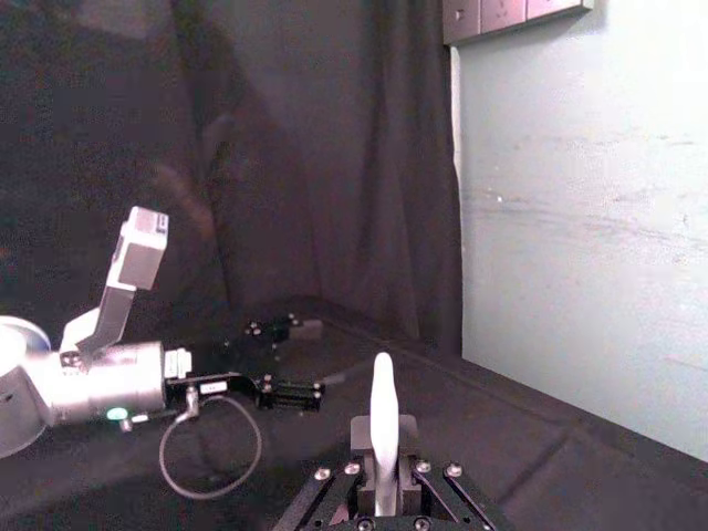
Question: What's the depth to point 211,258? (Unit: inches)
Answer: 31.8 inches

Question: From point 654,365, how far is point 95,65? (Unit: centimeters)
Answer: 98.3 centimeters

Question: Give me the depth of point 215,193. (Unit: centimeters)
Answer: 78.0 centimeters

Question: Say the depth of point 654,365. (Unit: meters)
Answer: 0.691 meters

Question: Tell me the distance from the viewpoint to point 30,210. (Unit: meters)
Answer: 0.654 meters

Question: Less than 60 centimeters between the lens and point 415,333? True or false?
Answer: false

